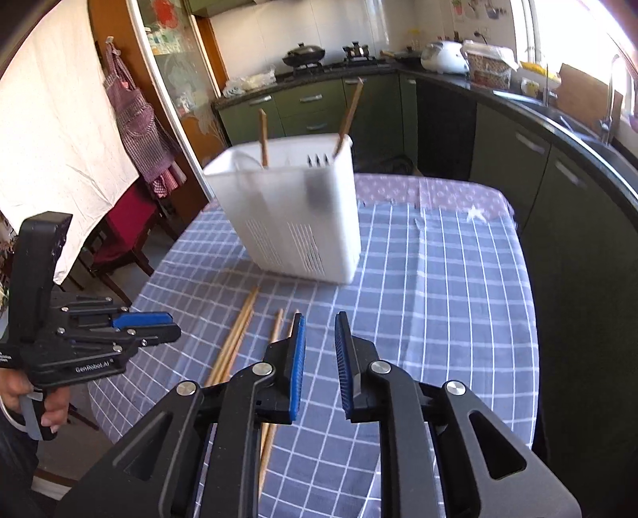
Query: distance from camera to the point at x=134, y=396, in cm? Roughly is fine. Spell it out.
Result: twenty-three centimetres
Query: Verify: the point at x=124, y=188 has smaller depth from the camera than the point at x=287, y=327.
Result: no
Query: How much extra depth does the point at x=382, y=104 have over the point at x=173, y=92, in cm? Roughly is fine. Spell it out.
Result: fifty-three centimetres
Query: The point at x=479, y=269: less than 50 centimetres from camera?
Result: yes
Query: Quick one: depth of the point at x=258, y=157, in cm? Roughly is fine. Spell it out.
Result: twenty-five centimetres
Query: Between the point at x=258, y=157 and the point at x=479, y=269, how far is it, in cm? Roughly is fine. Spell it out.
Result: thirty centimetres
